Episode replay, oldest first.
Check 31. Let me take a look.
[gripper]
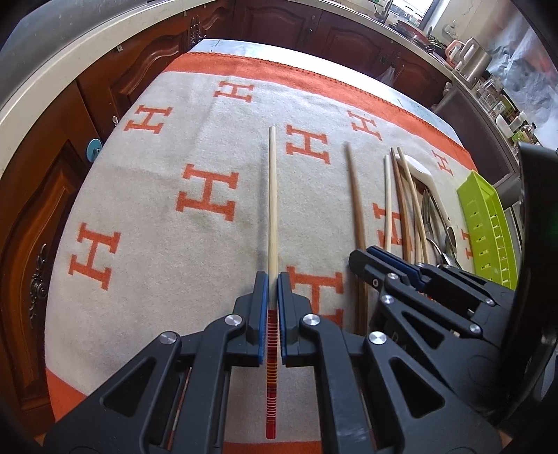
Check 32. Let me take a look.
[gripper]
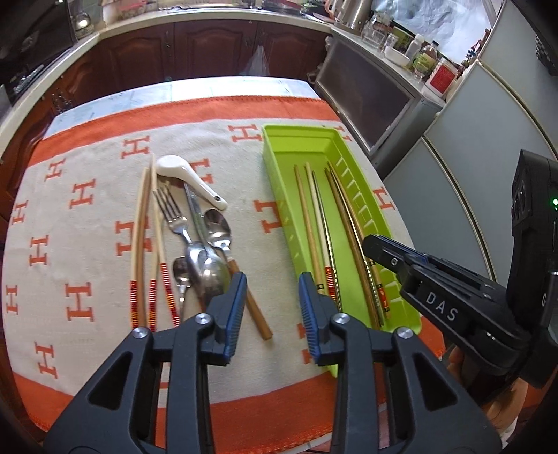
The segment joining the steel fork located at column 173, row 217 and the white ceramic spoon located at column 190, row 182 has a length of 2 inches.
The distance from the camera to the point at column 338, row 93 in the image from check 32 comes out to 32 inches.
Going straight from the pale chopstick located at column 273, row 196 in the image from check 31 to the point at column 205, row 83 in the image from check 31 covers 7 inches.
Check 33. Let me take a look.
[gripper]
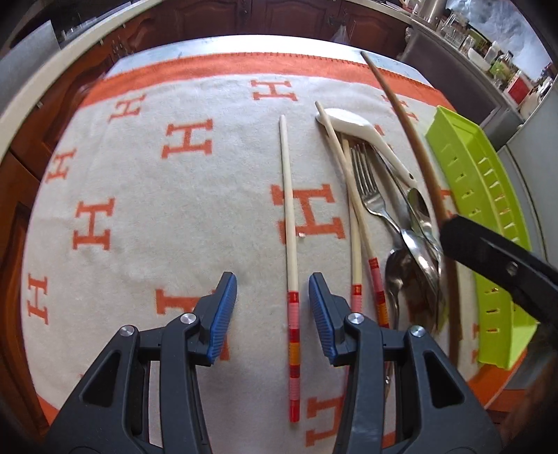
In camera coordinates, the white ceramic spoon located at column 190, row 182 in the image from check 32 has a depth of 10 inches.
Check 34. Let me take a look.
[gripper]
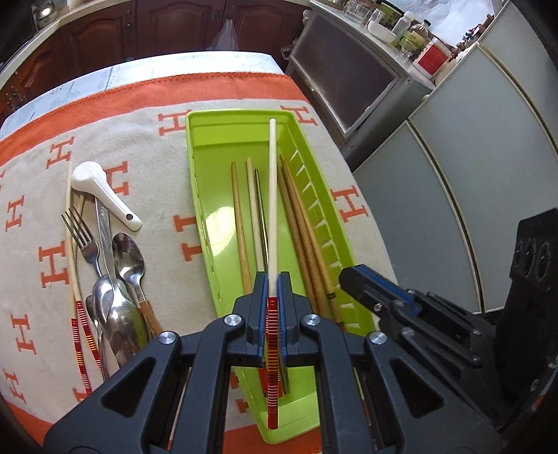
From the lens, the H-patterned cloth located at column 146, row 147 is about 8 inches away.
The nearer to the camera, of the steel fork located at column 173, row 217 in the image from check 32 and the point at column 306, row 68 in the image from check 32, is the steel fork located at column 173, row 217 in the image from check 32.
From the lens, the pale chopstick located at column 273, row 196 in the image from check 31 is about 6 inches away.
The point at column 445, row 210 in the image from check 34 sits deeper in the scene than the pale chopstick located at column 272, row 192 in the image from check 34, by 10 inches.
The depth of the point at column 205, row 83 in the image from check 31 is 9 inches.
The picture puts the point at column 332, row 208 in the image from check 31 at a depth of 7 inches.
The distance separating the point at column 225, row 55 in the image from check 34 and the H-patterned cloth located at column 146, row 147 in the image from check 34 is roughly 11 inches.
